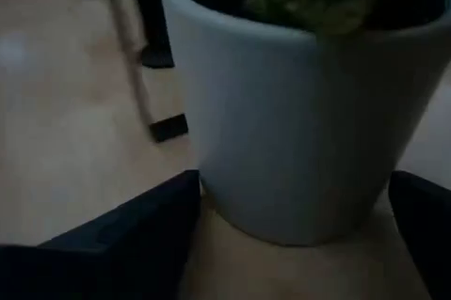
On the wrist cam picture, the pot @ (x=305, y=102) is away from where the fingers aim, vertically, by 3.9 centimetres up.
